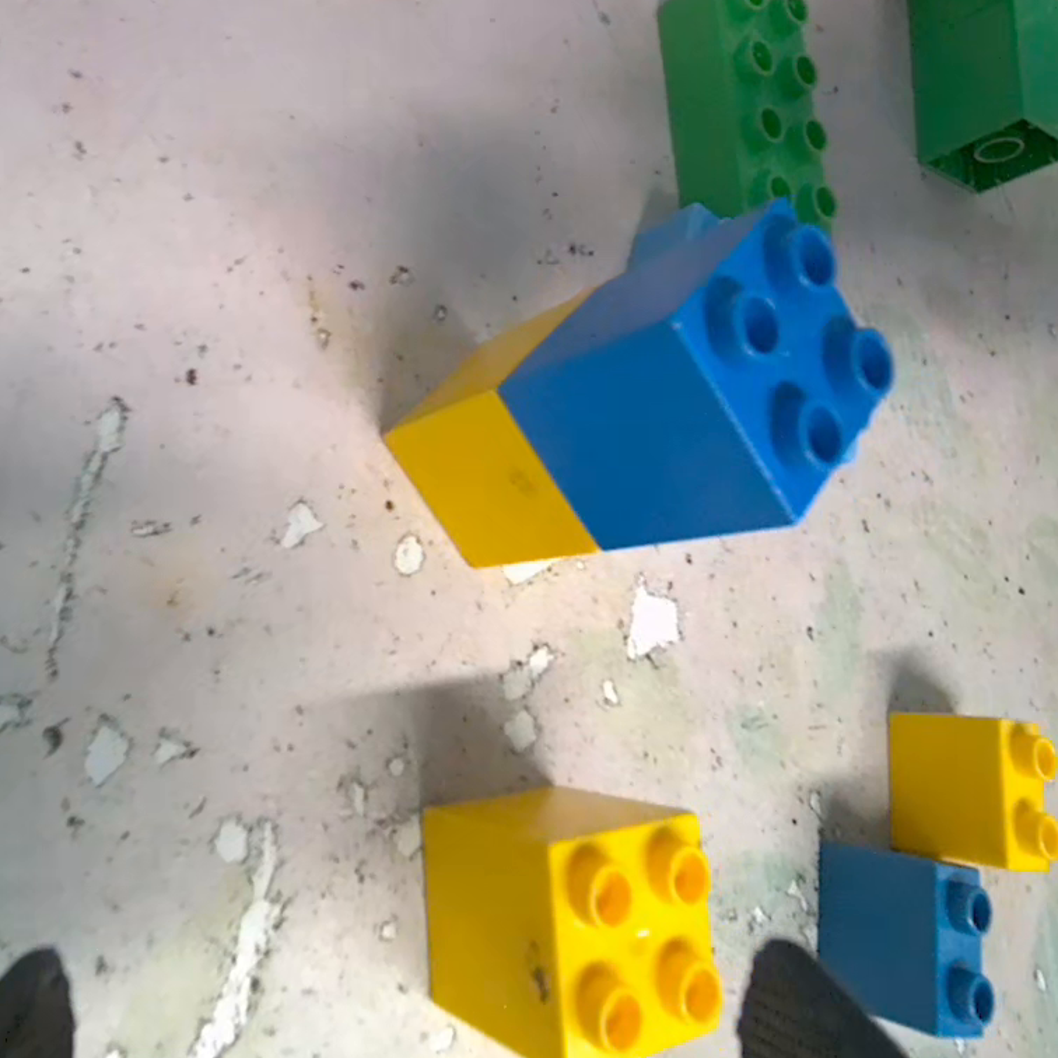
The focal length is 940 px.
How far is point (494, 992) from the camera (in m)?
0.15
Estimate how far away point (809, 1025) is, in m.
0.08
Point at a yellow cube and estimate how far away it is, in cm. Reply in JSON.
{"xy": [563, 929], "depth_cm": 13.9}
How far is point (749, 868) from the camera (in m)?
0.21
